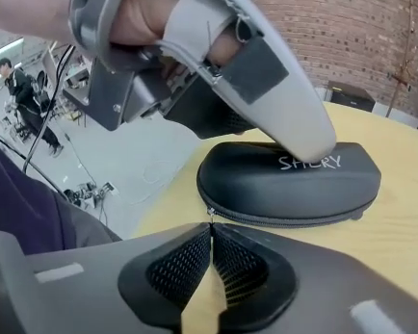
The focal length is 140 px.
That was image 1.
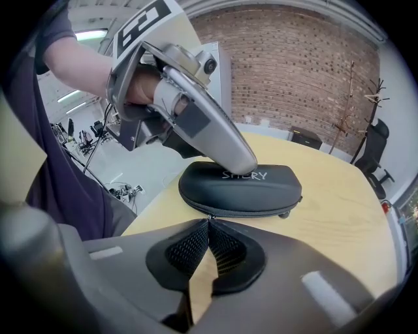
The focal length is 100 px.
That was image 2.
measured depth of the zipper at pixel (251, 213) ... 0.09 meters
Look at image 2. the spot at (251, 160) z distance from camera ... 0.10 meters
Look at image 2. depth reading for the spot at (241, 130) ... 1.72 meters
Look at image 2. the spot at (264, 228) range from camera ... 0.10 meters
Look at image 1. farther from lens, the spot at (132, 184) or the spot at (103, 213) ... the spot at (132, 184)
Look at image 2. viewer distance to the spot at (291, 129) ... 1.16 meters
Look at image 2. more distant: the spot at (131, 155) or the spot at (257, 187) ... the spot at (131, 155)
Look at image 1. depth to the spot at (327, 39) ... 0.86 meters
